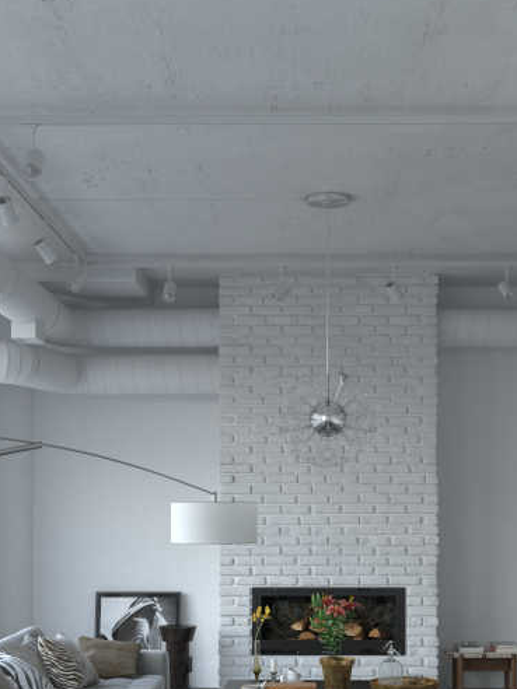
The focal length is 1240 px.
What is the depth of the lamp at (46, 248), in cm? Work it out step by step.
Endpoints: (39, 236), (54, 261)
True size ≈ 17.9 cm
Size in the image = √((54 - 39)² + (261 - 236)²) = 29 px
Depth = focal length · true size / size in the image = 1240 · 17.9 / 29 = 765.4 cm
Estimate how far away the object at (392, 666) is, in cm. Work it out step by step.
Endpoints: (392, 640), (388, 682)
True size ≈ 23.5 cm
Size in the image = √((392 - 388)² + (682 - 640)²) = 42 px
Depth = focal length · true size / size in the image = 1240 · 23.5 / 42 = 693.8 cm
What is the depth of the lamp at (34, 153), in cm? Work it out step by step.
Endpoints: (36, 126), (24, 176)
True size ≈ 22.6 cm
Size in the image = √((36 - 24)² + (176 - 126)²) = 51 px
Depth = focal length · true size / size in the image = 1240 · 22.6 / 51 = 549.5 cm
